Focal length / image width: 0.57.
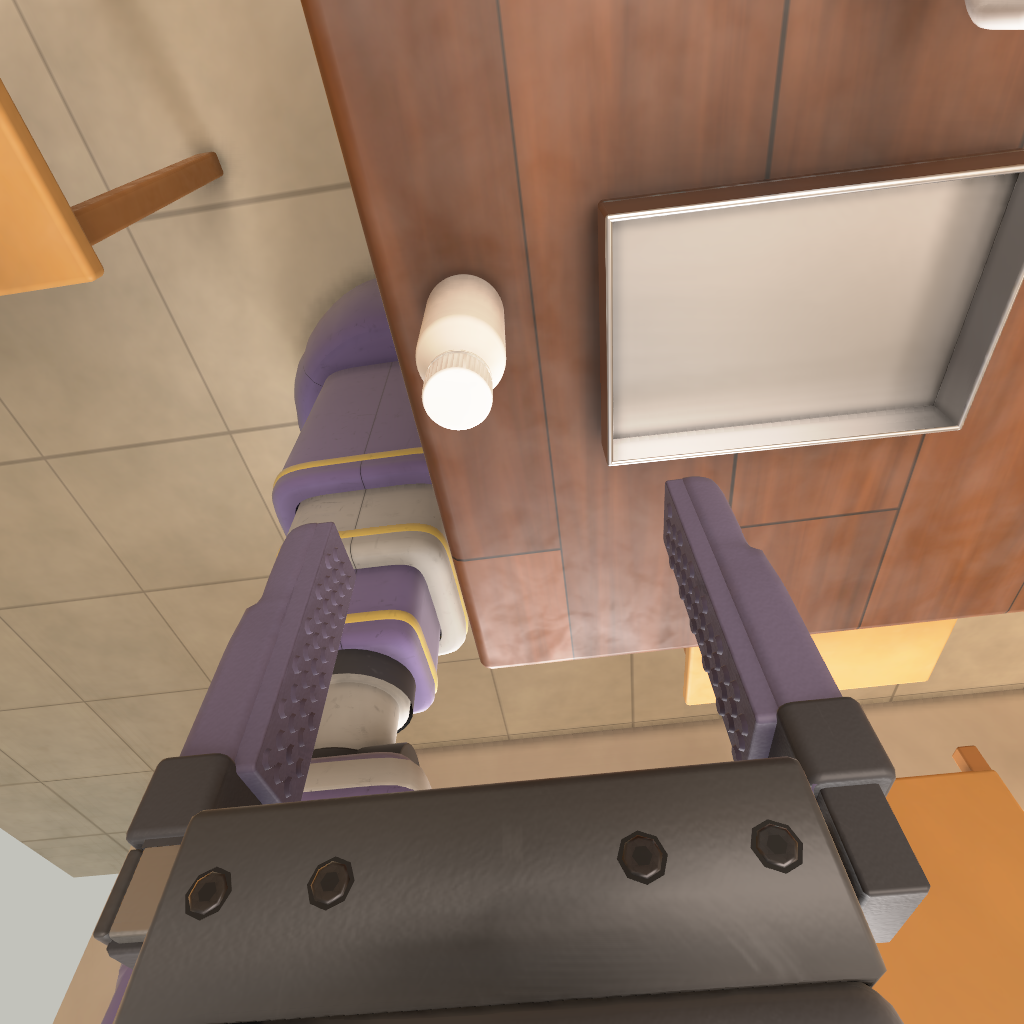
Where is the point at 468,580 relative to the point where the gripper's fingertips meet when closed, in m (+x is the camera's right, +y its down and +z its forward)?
(-0.034, 0.053, 0.368)

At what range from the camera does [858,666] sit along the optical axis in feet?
3.488

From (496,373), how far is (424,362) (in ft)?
0.117

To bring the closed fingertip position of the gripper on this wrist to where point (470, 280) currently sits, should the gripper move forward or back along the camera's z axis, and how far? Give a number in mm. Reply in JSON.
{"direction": "forward", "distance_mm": 204}

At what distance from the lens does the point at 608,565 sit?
492 millimetres

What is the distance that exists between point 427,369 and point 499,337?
1.68 inches

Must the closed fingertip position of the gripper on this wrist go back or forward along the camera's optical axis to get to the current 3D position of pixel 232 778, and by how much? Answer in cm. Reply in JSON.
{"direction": "back", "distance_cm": 4.6}

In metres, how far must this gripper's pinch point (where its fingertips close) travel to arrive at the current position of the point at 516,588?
0.380

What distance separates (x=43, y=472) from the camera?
1.334 metres

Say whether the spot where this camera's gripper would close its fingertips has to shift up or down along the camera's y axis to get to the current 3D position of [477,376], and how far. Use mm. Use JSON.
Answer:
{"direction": "up", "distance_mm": 63}

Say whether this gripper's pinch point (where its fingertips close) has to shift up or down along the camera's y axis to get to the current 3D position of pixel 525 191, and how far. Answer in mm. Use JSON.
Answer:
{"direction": "up", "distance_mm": 173}

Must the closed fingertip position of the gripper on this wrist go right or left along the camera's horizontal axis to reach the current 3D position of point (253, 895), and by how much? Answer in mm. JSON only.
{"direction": "left", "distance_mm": 24}

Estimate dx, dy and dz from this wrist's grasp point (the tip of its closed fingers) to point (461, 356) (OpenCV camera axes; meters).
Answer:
(-0.021, -0.074, 0.143)

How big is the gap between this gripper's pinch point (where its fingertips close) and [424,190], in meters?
0.259

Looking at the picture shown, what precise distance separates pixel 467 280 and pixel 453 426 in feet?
0.337

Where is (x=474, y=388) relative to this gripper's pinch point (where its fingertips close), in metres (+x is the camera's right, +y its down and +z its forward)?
(-0.015, -0.059, 0.139)

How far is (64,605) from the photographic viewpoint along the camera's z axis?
5.233 feet

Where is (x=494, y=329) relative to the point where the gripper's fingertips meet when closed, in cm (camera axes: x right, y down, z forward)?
(-0.7, -9.4, 16.8)

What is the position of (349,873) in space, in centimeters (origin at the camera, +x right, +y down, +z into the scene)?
(-1.7, 3.7, 6.2)

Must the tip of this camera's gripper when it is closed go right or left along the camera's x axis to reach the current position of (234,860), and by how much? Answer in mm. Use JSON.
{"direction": "left", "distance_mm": 27}
